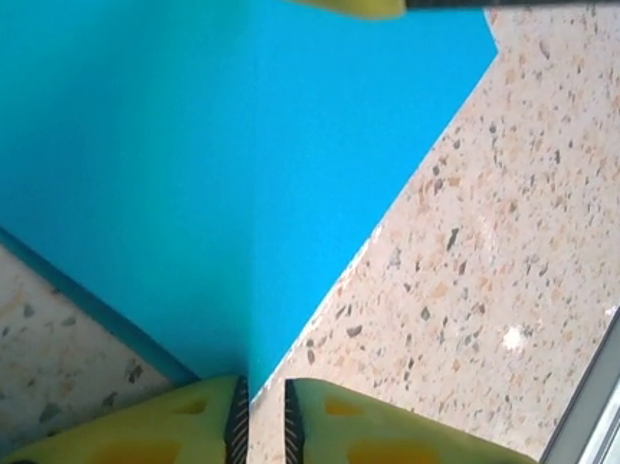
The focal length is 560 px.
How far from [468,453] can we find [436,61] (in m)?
0.076

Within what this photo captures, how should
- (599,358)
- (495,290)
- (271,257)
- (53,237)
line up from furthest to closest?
1. (599,358)
2. (495,290)
3. (271,257)
4. (53,237)

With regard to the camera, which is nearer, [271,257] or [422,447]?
[422,447]

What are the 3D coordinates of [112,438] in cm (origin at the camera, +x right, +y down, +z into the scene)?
(-2.5, 2.6, 6.9)

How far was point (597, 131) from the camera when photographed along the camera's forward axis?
17.0cm

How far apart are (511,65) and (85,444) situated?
0.119m

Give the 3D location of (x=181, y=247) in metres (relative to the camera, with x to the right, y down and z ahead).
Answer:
(-0.019, 0.002, 0.083)

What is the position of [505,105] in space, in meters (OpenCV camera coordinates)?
(0.046, -0.030, 0.135)

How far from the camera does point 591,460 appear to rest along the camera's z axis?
0.217 metres

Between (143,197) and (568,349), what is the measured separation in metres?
0.157

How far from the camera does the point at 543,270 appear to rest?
0.537ft

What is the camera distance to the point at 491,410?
6.23 inches

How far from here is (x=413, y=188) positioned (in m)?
0.118

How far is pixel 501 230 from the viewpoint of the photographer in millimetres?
144

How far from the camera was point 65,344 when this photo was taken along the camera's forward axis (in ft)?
0.242

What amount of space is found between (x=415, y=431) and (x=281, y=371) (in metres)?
0.034

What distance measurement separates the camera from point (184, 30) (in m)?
0.076

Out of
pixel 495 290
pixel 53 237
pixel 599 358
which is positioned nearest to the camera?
pixel 53 237

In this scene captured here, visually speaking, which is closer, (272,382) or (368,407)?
(368,407)

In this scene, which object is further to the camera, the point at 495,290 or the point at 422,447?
the point at 495,290

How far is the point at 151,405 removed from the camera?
0.078 meters

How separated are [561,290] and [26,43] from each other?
160 millimetres
